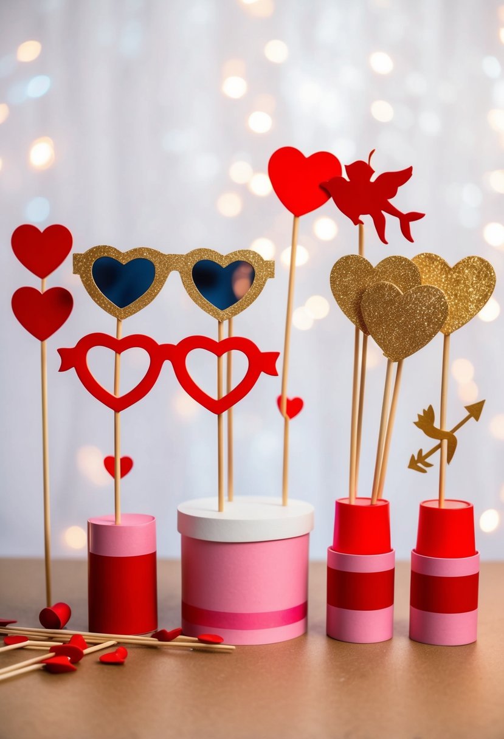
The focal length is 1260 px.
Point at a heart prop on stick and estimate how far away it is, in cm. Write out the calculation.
Pixel: (44, 327)
Edge pixels: (34, 226), (50, 602)
Apparent size = √((50 - 34)² + (602 - 226)²) = 376 px
Actual size ≈ 29.4 cm
Distance = focal length × actual size / apparent size = 1260 × 29.4 / 376 = 98.5 cm
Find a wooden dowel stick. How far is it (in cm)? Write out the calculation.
Pixel: (44, 460)
Edge pixels: (42, 281), (48, 606)
Apparent size = √((48 - 42)² + (606 - 281)²) = 325 px
Actual size ≈ 25.7 cm
Distance = focal length × actual size / apparent size = 1260 × 25.7 / 325 = 99.6 cm
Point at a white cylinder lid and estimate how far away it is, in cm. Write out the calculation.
Pixel: (244, 519)
Edge pixels: (177, 520), (312, 519)
Apparent size = √((312 - 177)² + (520 - 519)²) = 135 px
Actual size ≈ 10.2 cm
Distance = focal length × actual size / apparent size = 1260 × 10.2 / 135 = 95.2 cm
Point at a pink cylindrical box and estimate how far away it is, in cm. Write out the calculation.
Pixel: (244, 568)
Edge pixels: (243, 497), (247, 643)
Apparent size = √((247 - 243)² + (643 - 497)²) = 146 px
Actual size ≈ 11.1 cm
Distance = focal length × actual size / apparent size = 1260 × 11.1 / 146 = 95.8 cm
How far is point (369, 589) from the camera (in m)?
0.947
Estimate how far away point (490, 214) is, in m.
1.264
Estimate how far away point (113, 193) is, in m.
1.258
